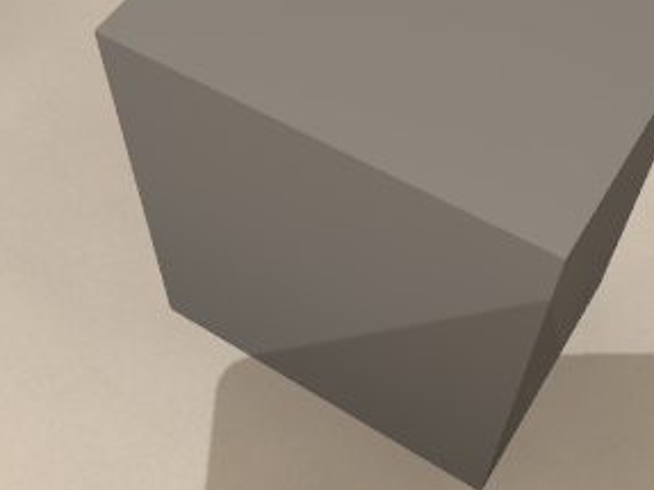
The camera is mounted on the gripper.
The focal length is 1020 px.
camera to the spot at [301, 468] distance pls 0.127m
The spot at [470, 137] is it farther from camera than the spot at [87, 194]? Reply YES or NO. NO
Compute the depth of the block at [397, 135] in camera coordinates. 0.087m
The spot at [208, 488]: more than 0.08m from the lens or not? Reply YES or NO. YES
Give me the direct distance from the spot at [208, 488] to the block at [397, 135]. 0.059m
